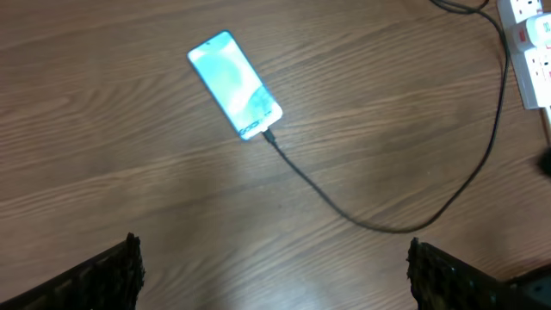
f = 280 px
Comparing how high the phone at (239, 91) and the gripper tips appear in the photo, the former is higher.
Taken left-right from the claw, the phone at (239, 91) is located 56 millimetres left.
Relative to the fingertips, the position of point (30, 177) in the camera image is higher.
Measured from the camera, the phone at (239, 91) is 426 millimetres away.
